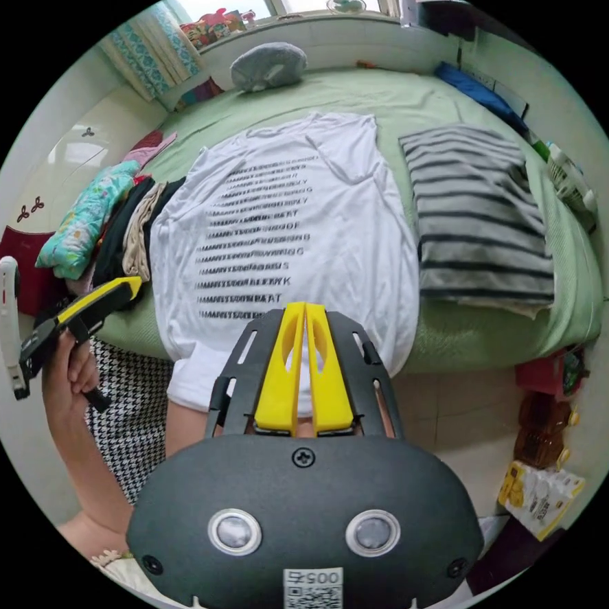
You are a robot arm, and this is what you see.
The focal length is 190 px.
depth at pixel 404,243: 10.9 in
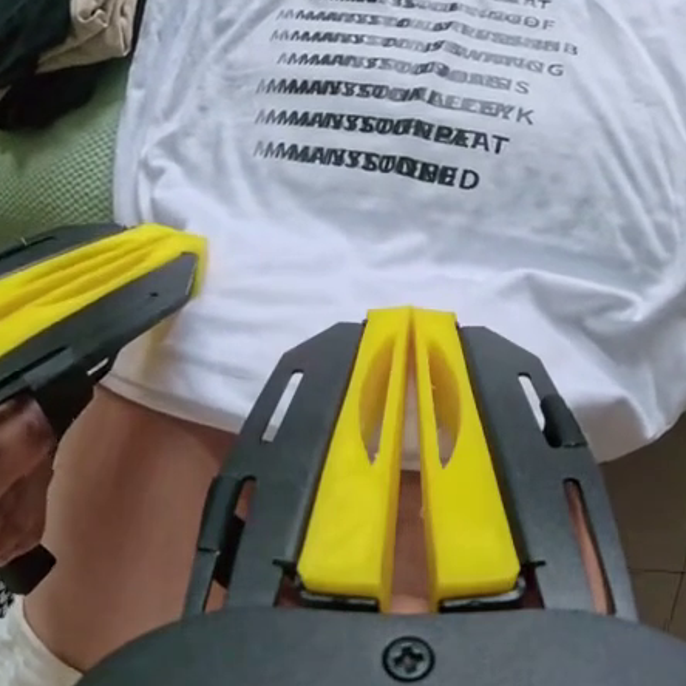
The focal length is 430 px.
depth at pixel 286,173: 12.1 in
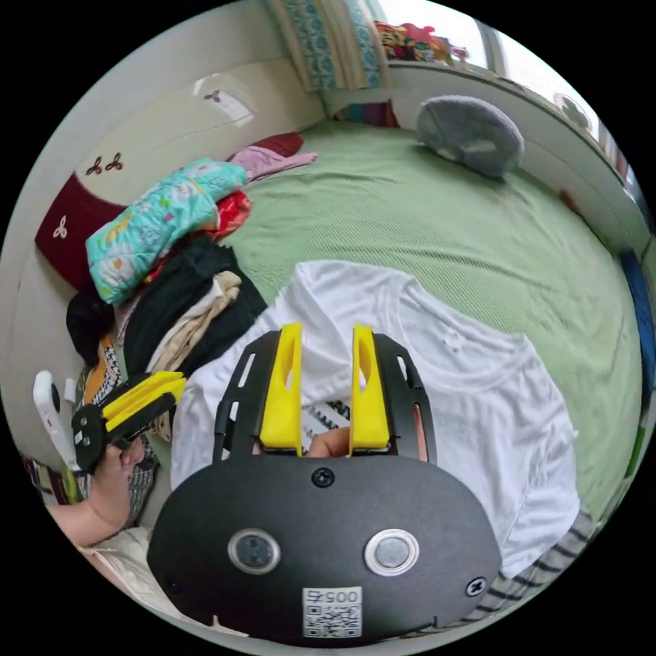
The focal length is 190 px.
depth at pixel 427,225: 14.2 in
